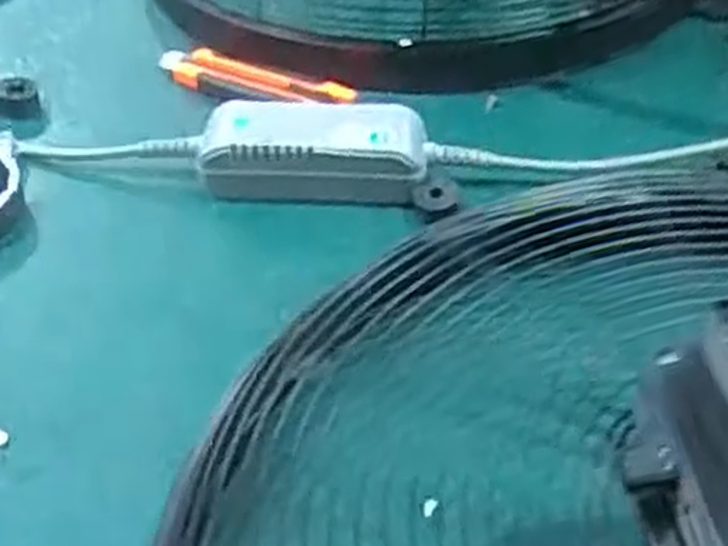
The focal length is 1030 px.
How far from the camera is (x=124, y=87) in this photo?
66.1 cm

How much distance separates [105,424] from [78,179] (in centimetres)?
17.4

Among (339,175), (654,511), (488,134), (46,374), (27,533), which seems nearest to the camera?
(654,511)

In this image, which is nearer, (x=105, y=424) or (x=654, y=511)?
(x=654, y=511)

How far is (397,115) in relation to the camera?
22.45 inches

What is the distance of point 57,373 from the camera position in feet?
1.578

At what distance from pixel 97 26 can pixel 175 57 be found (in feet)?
0.270

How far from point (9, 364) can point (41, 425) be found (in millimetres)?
43

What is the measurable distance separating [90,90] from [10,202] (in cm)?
12.5

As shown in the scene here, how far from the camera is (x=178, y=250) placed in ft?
1.752

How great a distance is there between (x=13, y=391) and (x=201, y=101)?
24.6cm

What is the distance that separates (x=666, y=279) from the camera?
0.416 m

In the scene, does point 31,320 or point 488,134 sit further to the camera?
point 488,134

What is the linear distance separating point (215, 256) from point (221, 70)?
170 mm

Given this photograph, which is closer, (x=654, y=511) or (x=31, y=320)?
(x=654, y=511)

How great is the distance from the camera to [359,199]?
0.558 metres

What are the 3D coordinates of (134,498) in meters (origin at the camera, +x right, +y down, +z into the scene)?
(-0.098, 0.096, 0.436)

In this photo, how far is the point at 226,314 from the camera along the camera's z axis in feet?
1.649

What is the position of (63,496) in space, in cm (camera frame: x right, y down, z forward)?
(-12.8, 9.6, 43.5)

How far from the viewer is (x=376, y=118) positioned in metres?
0.564

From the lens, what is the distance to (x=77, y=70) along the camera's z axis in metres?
0.673

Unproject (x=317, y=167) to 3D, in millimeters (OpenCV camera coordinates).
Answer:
(-25, -57, 553)

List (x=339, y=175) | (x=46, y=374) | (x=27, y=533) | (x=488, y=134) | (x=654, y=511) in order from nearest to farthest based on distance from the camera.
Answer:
(x=654, y=511), (x=27, y=533), (x=46, y=374), (x=339, y=175), (x=488, y=134)
